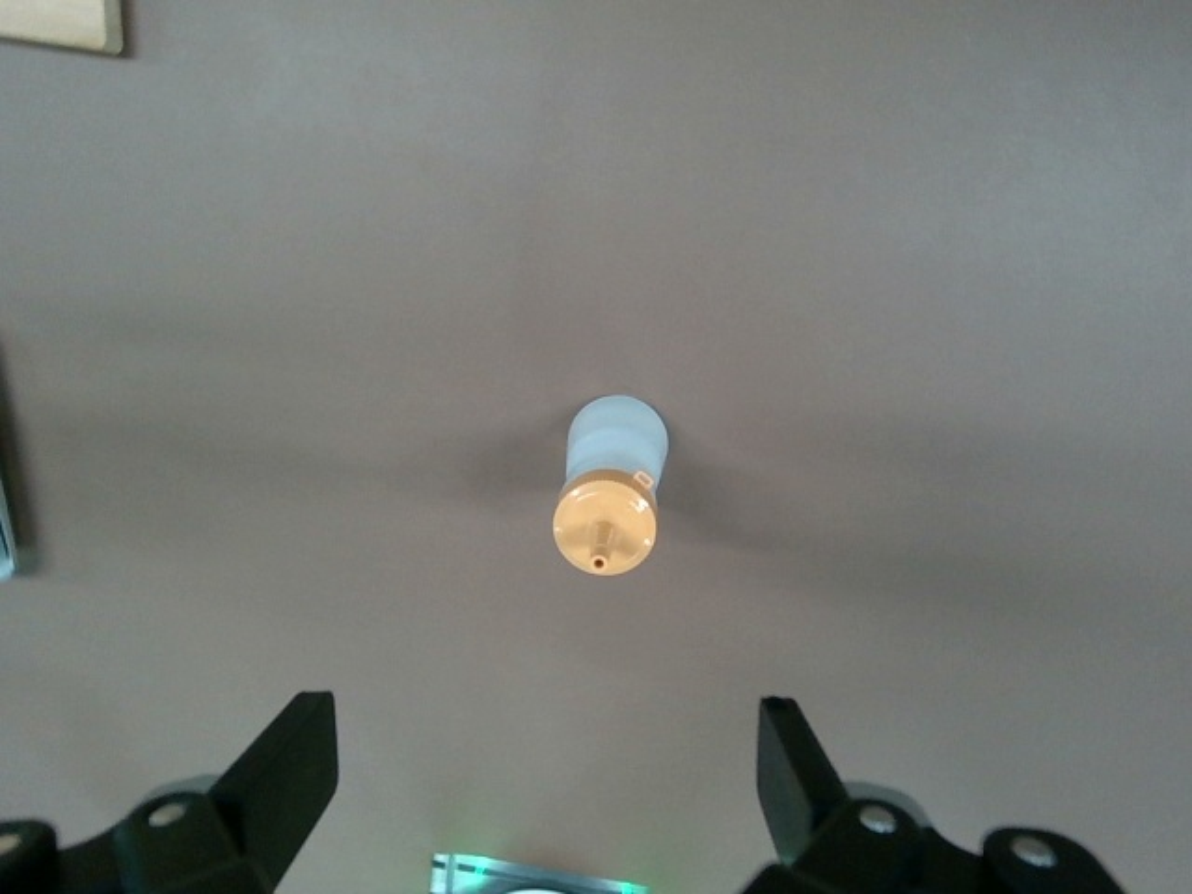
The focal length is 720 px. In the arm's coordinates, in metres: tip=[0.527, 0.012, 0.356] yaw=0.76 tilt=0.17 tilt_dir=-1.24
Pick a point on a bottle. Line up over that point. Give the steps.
Bottle: pixel (613, 485)
Spot straight below the gripper: (614, 405)
Error right in the image ≈ 0.005 m
Error up in the image ≈ -0.013 m
Image right, in the arm's axes = (cos(yaw), sin(yaw)) = (cos(0.76), sin(0.76)) = (0.725, 0.689)
Image up, in the arm's axes = (-sin(yaw), cos(yaw)) = (-0.689, 0.725)
Move = error right × image right + error up × image up = 0.005 × (0.725, 0.689) + (-0.013) × (-0.689, 0.725) = (0.013, -0.006) m
New position = tip + move = (0.527, 0.012) + (0.013, -0.006) = (0.540, 0.006) m
Length of the move = √(0.013² + (-0.006)²) = 0.014 m
Already lined up (within 0.02 m)? 0.014 < 0.02, so yes
